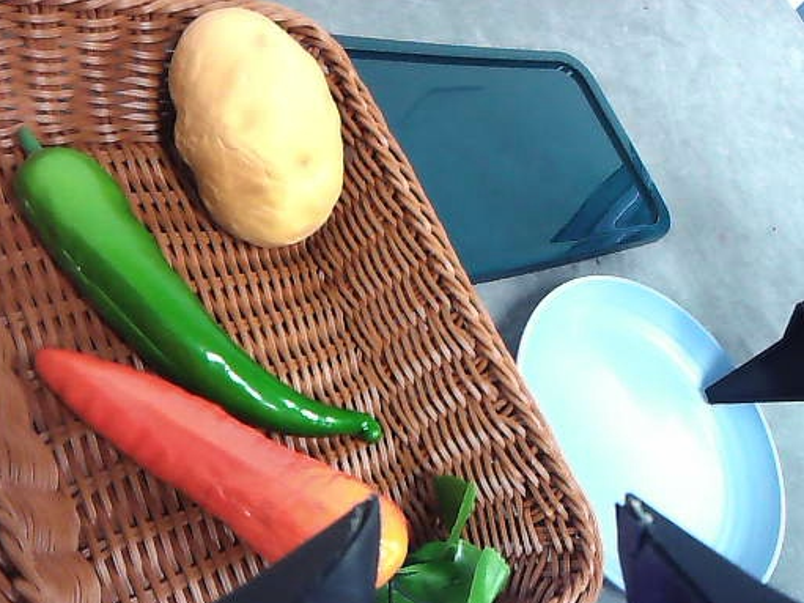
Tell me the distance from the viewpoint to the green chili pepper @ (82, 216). Roughly 10.1 in.
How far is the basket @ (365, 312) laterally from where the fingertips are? Left by 2.5 in.
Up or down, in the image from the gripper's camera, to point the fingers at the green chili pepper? Up.
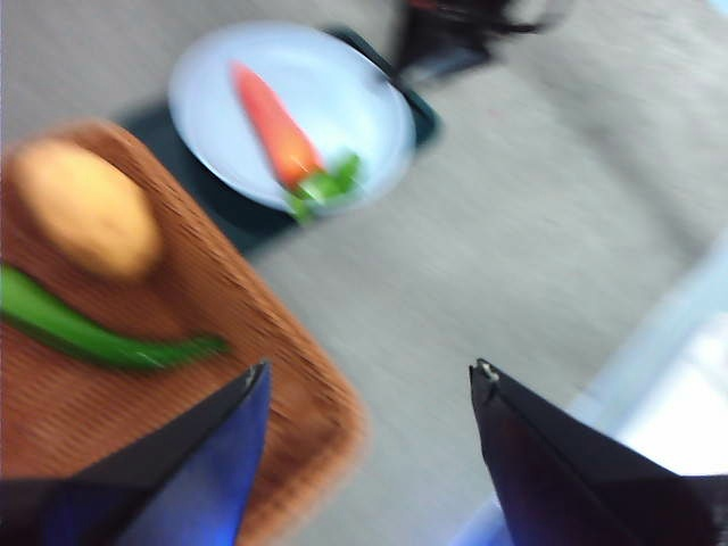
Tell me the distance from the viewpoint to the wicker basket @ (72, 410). Roughly 13.3 in.
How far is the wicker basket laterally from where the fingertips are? Left by 7.7 in.
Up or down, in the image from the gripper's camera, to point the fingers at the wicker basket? Down.
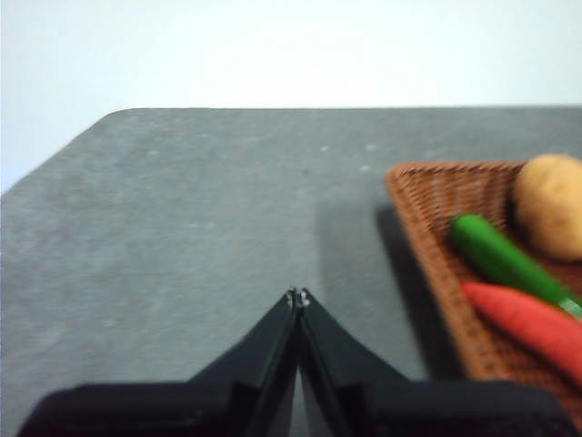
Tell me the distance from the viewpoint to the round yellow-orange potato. Roughly 13.1 in.
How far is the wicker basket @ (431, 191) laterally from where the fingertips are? Right by 4.8 in.
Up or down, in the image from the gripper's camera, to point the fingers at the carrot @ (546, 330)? Down.
